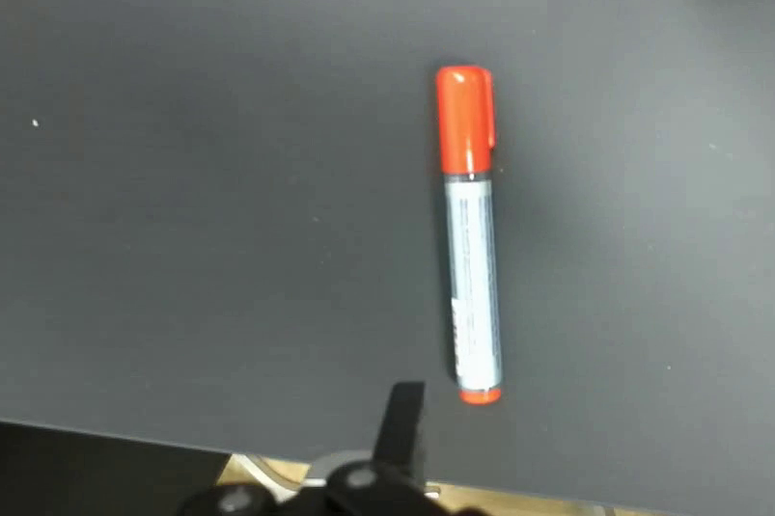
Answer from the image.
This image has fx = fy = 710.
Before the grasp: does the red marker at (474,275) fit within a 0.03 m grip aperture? yep
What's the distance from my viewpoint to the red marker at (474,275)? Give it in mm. 271 mm
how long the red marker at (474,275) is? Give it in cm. 13.1 cm
